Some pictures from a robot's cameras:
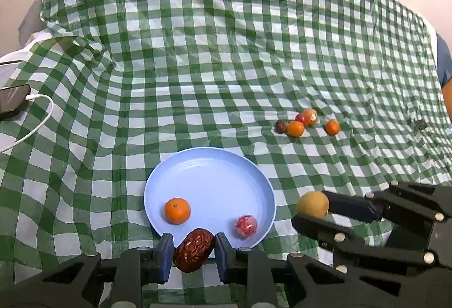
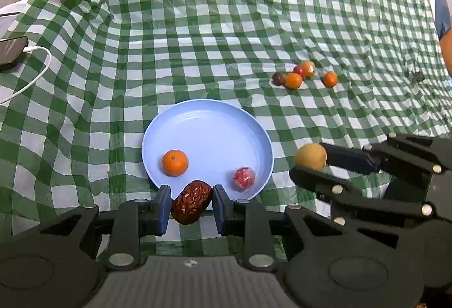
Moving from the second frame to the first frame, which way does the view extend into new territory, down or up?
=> up
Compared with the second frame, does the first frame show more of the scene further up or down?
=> up
